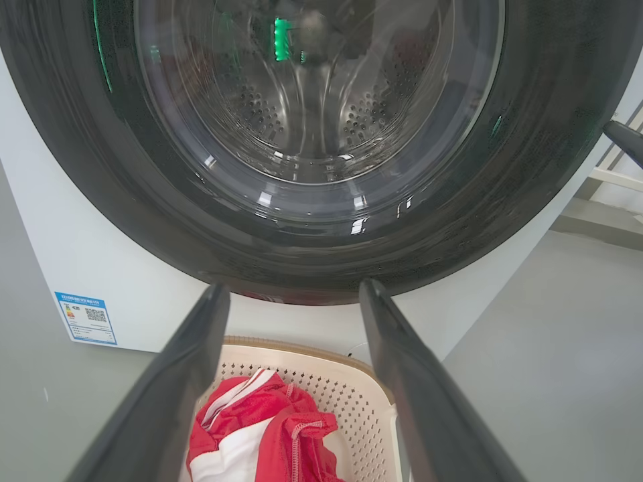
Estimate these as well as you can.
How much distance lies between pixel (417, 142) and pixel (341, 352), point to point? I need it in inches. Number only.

13.4

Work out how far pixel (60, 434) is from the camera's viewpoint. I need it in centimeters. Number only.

37.5

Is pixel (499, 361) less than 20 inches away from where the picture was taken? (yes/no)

No

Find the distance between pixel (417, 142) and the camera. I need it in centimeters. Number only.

34.1

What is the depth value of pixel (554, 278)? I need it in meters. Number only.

1.157

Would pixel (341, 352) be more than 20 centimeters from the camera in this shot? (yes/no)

Yes

